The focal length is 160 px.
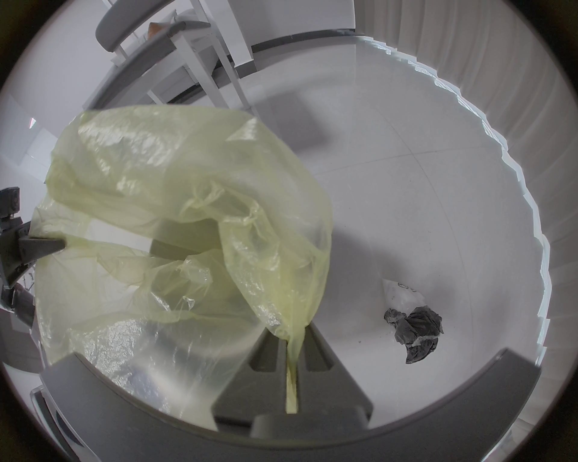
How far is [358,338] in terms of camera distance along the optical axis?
0.969 feet

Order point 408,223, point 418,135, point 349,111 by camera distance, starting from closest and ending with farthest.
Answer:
1. point 408,223
2. point 418,135
3. point 349,111

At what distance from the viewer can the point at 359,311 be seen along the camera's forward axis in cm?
31.3

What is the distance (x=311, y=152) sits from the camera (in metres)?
0.457

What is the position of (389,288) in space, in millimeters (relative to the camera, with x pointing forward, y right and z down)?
(287, 214, 121)

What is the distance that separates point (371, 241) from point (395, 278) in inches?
4.08

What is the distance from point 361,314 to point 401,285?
110 millimetres

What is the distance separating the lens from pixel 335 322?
0.318 m

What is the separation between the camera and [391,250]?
13.07 inches

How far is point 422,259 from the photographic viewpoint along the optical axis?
12.06 inches

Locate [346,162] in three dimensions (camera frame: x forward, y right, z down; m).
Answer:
(0.421, 0.170, -0.204)

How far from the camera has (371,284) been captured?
0.323 meters

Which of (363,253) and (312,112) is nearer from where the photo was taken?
(363,253)

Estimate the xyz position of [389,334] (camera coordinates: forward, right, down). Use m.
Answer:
(0.280, 0.231, 0.237)

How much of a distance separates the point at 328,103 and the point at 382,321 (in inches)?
30.10

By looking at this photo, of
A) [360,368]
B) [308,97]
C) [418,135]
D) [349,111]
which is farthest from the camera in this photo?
[308,97]

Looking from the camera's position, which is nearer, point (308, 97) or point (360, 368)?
point (360, 368)

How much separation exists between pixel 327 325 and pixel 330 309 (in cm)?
3.9

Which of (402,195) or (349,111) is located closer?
(402,195)

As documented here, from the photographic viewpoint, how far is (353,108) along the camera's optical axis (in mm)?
483

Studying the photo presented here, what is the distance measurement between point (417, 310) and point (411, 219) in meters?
0.250

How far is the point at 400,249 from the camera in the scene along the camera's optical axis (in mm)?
327
